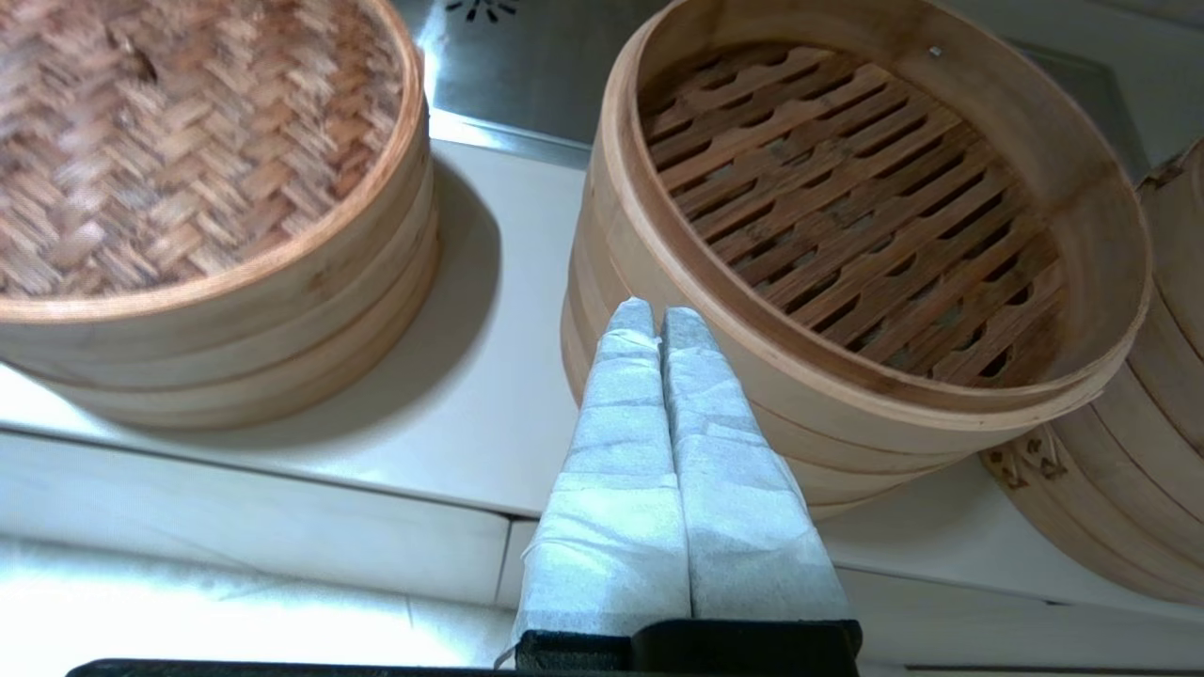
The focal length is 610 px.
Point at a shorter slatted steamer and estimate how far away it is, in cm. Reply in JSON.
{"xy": [753, 330], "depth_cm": 23.4}
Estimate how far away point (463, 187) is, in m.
0.487
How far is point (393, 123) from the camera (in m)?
0.319
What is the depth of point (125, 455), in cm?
38.4
